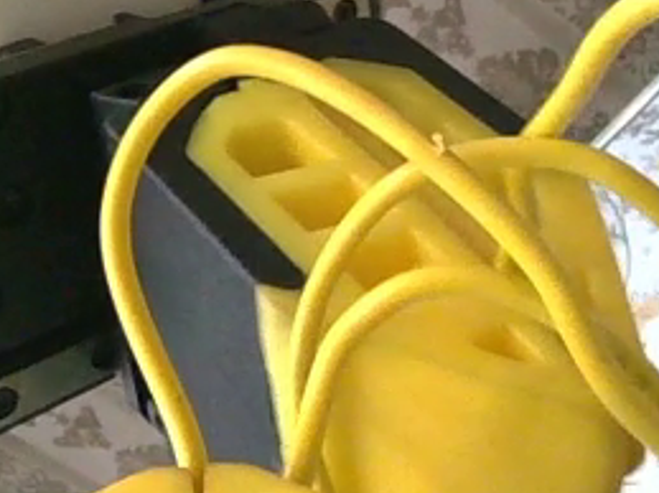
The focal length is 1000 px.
<question>I want to know how far the spot at x=181, y=303 is from the camera.
[A] 126 mm
[B] 226 mm</question>
<answer>A</answer>
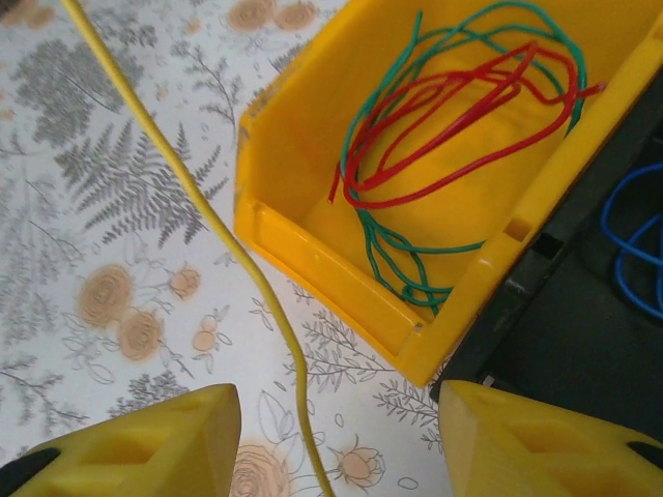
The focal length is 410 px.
<question>I want to know how far the spot at x=408, y=184 is from the camera.
[A] 321 mm
[B] 222 mm</question>
<answer>B</answer>
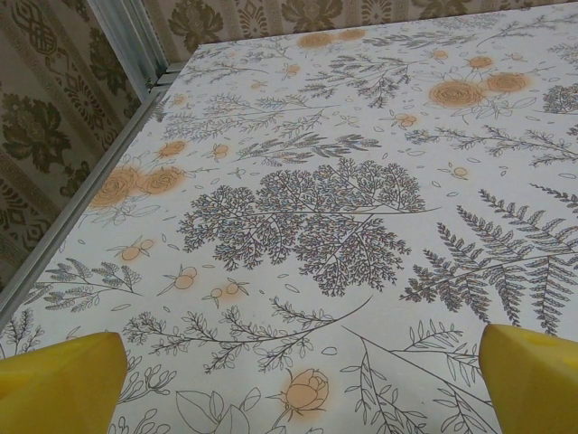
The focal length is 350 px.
<question>I want to know how far the spot at x=424, y=116 is from the camera.
[A] 268 mm
[B] 144 mm</question>
<answer>A</answer>
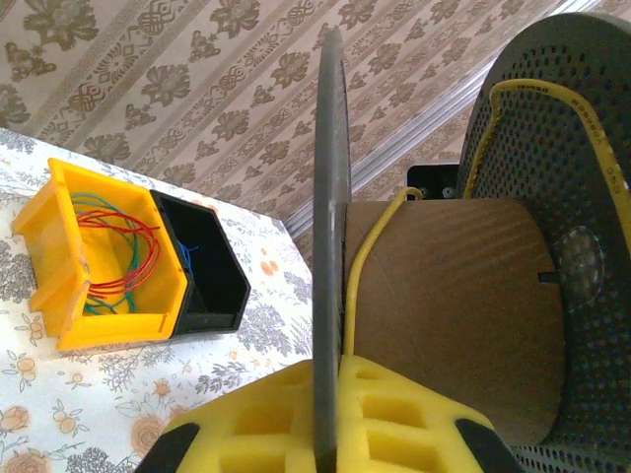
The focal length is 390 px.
<question>I want to know how far the spot at x=560, y=350 is from the camera.
[A] 65 mm
[B] 113 mm
[C] 38 mm</question>
<answer>B</answer>
